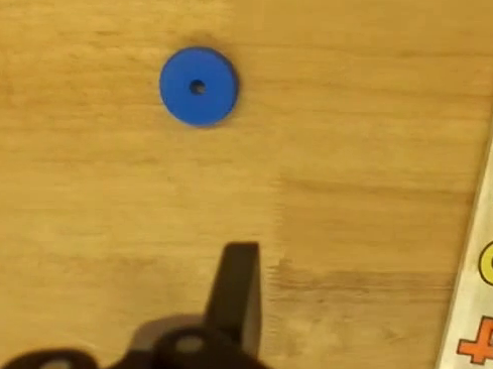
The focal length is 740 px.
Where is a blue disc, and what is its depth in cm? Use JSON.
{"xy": [196, 80], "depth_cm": 36.6}
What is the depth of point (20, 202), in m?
0.394
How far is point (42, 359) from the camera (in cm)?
10.4
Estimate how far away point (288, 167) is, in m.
0.380
